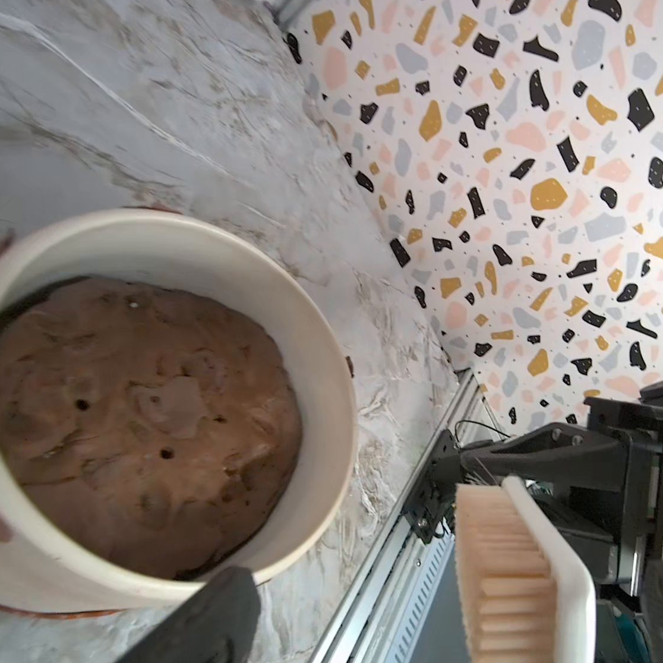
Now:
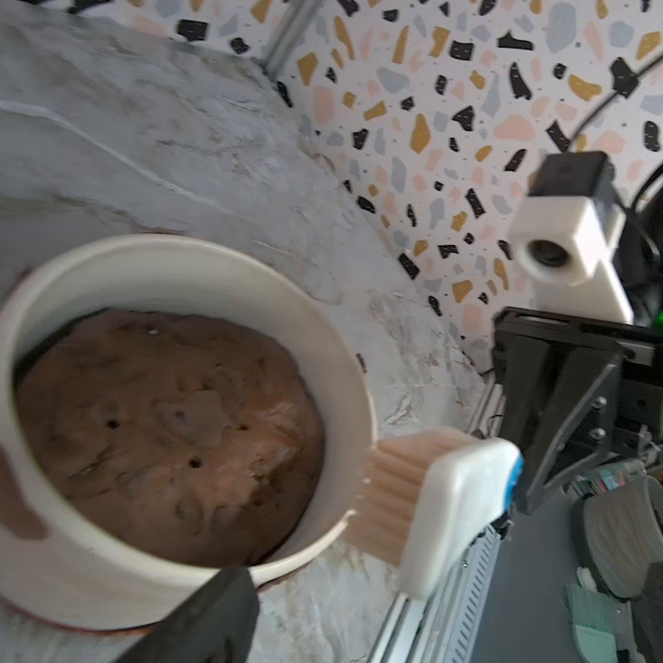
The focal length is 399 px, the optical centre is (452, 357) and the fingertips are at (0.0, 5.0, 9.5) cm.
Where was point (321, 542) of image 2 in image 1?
[299, 550]
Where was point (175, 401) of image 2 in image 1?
[152, 385]
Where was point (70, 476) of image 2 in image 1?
[32, 458]
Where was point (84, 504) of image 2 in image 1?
[46, 493]
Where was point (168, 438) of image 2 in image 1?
[141, 425]
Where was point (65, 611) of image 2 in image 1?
[9, 595]
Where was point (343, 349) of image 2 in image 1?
[333, 350]
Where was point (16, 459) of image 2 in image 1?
out of view
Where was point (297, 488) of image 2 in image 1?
[268, 485]
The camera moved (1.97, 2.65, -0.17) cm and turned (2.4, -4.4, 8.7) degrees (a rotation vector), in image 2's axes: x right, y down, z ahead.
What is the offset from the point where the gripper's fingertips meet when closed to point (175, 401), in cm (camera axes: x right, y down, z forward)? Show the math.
Match in image 1: (152, 385)
Lens distortion: small
Without the rotation = (152, 385) rotated by (-2.4, 4.4, -8.7) degrees = (204, 441)
Shift in y = 441 - 401 = 40 px
Pixels from centre = 441 - 357 = 84 px
Depth = (focal length * move down - pixels from centre * move ahead) / shift = (399 * 2.65 - 84 * (-0.17)) / 40 = (1057.35 - (-14.28)) / 40 = 1071.63 / 40 = 26.8 cm
Right of the camera ~ -18.6 cm
Down from the camera ~ 2.7 cm
From the fingertips = (right, down, depth) - fingertips = (-18.6, 2.7, 26.8) - (0.0, 5.0, 9.5) = (-18.6, -2.3, 17.3) cm
Is that point where the fingertips would close? no
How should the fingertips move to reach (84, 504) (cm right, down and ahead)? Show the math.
Match in image 1: (46, 493)
Lens distortion: small
Without the rotation = (46, 493) rotated by (-2.4, 4.4, -8.7) degrees = (122, 557)
Shift in y = 557 - 504 = 53 px
Pixels from centre = 557 - 357 = 200 px
Depth = (focal length * move down - pixels from centre * move ahead) / shift = (399 * 2.65 - 200 * (-0.17)) / 53 = (1057.35 - (-34)) / 53 = 1091.35 / 53 = 20.6 cm
Right of the camera ~ -19.1 cm
Down from the camera ~ 7.0 cm
From the fingertips = (right, down, depth) - fingertips = (-19.1, 7.0, 20.6) - (0.0, 5.0, 9.5) = (-19.1, 2.0, 11.1) cm
Is that point where the fingertips would close? no
